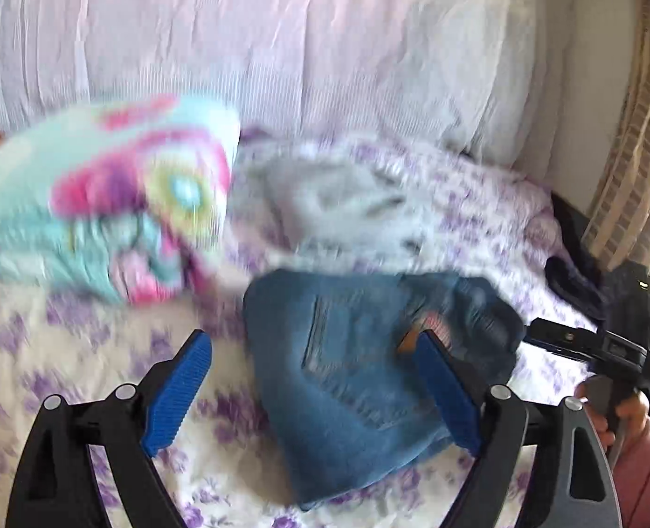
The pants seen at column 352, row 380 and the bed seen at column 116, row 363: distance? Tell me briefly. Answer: 7.5 inches
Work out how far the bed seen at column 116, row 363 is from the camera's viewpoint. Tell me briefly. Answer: 7.0 inches.
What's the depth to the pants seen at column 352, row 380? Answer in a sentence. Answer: It's about 7.8 inches away.
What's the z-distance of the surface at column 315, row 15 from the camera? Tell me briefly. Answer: Maybe 16.9 inches.
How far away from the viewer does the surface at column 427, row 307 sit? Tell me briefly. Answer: Close to 9.8 inches.
